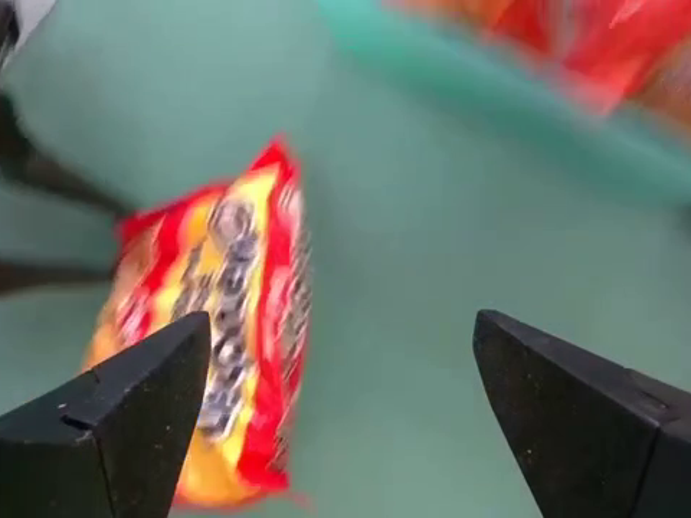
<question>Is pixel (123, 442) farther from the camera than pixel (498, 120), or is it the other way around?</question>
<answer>Pixel (498, 120).</answer>
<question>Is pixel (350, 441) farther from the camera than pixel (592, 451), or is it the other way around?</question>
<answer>Pixel (350, 441).</answer>
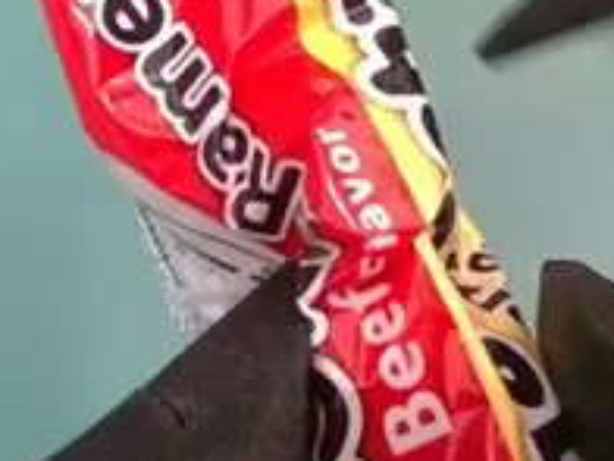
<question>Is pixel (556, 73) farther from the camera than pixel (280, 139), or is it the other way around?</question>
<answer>Pixel (556, 73).</answer>
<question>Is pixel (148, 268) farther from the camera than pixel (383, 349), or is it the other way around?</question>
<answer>Pixel (148, 268).</answer>
